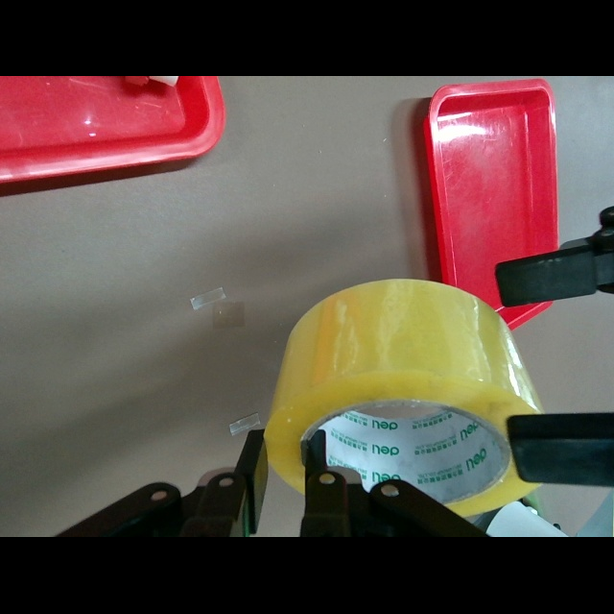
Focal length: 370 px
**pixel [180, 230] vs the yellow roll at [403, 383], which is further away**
Pixel [180, 230].

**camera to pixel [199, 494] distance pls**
119 millimeters.

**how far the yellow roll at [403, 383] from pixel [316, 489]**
42 millimeters.

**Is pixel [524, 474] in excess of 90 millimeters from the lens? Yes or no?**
Yes.

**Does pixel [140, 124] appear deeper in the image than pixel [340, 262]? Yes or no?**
No.

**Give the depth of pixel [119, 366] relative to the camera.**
300 millimeters.

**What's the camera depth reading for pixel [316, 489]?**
113 millimeters.

